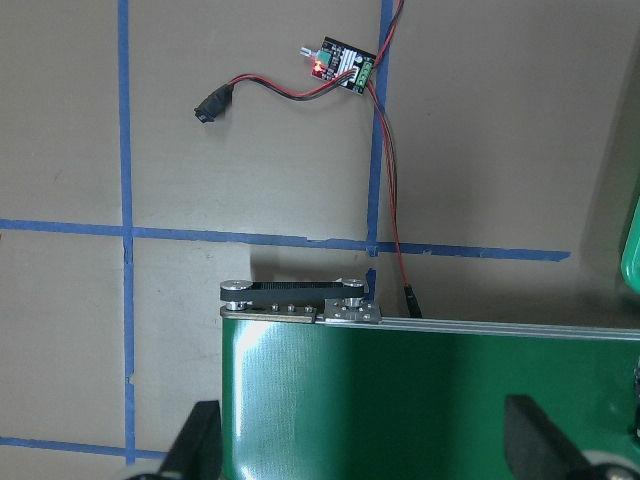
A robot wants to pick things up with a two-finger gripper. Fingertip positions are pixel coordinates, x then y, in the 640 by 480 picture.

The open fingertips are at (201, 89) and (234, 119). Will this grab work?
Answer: Yes

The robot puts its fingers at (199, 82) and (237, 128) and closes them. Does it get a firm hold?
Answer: Yes

